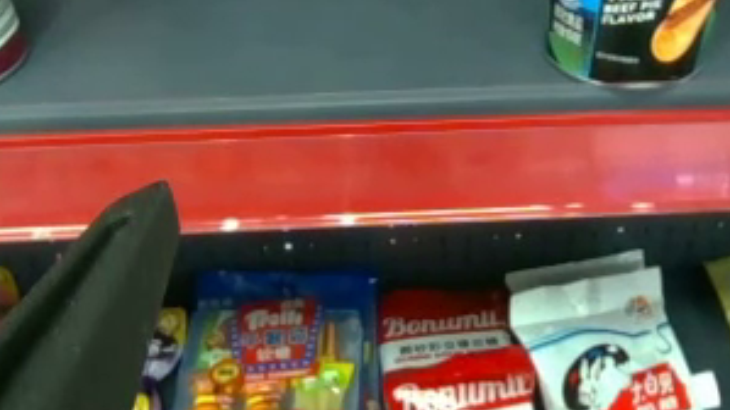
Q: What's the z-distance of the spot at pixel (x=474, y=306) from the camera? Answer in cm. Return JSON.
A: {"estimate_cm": 72.4}
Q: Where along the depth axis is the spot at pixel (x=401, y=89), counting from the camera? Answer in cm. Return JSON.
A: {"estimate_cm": 31.0}
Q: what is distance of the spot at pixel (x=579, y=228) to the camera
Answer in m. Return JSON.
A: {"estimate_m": 0.745}
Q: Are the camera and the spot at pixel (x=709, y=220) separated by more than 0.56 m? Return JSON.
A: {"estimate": true}
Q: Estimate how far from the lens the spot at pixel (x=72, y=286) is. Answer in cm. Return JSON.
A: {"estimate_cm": 10.3}
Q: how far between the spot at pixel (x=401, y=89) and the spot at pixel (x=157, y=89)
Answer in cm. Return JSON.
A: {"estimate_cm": 9.3}
